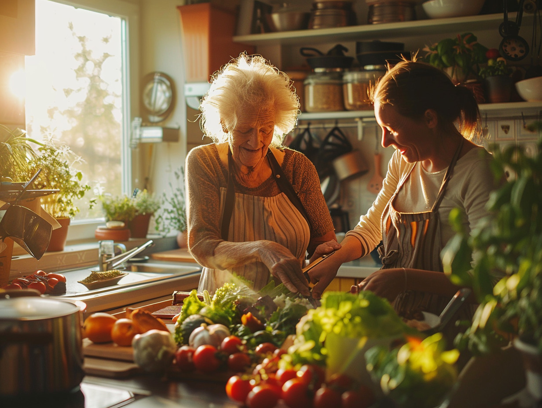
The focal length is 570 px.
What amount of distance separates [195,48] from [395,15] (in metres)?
1.13

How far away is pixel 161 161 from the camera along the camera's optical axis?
360 cm

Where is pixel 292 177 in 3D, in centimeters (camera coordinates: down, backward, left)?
(-9, -203, -8)

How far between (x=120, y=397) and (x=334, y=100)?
7.96 feet

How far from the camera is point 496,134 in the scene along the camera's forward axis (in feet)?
10.1

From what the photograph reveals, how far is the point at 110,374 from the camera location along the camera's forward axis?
115 cm

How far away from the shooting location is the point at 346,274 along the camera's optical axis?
2863mm

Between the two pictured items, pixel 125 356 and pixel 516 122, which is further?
pixel 516 122

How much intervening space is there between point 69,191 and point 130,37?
127 cm

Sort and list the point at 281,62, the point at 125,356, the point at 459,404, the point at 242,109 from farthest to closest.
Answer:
the point at 281,62, the point at 242,109, the point at 125,356, the point at 459,404

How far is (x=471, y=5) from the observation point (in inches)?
111

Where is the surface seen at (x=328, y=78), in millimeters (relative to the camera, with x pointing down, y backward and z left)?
(-701, -3166, -323)

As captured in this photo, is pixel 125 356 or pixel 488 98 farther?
pixel 488 98

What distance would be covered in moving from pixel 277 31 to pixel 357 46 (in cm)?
49

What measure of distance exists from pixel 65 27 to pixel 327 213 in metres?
2.02

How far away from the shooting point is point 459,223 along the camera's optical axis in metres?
0.76

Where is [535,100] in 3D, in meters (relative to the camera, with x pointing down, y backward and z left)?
(-0.50, -2.73, -1.27)

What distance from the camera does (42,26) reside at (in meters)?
3.03

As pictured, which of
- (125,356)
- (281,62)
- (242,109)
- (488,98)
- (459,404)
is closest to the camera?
(459,404)

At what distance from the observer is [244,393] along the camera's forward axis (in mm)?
953

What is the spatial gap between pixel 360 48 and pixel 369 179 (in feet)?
2.55

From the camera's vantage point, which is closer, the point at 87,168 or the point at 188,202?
the point at 188,202

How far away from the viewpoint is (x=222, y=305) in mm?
1376
